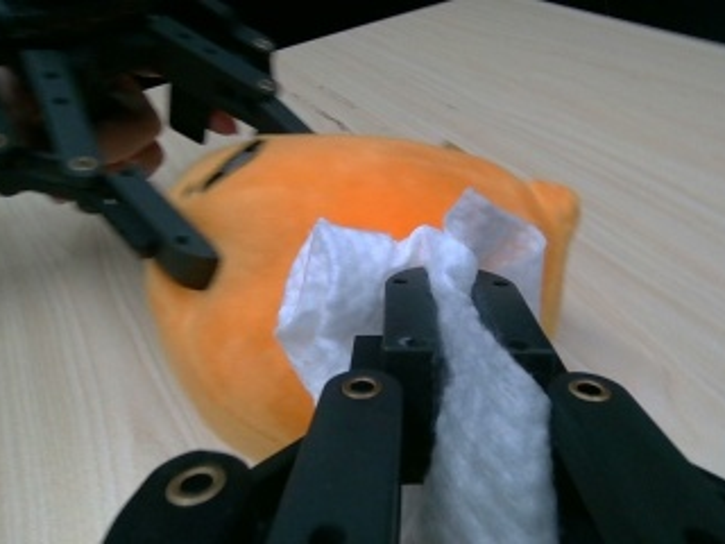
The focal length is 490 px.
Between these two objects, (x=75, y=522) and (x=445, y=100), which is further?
(x=445, y=100)

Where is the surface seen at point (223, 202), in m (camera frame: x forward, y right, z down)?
(0.145, -0.040, -0.020)

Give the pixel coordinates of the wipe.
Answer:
(370,295)

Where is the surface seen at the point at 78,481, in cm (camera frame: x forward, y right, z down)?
(18.7, -10.4, 7.7)

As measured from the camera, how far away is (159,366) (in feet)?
0.732

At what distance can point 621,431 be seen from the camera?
58 millimetres

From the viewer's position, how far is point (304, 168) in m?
0.138

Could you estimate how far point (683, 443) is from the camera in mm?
166

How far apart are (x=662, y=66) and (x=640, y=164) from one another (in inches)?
6.55

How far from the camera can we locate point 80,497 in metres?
0.182

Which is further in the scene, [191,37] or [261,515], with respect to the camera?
[191,37]

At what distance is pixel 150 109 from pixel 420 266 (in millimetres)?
165

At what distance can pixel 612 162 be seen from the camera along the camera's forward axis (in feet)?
0.983

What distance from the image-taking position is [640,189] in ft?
0.909

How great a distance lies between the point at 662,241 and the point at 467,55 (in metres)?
0.289

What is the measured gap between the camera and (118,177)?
150 mm

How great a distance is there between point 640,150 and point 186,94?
0.888 ft

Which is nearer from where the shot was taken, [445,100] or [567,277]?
[567,277]
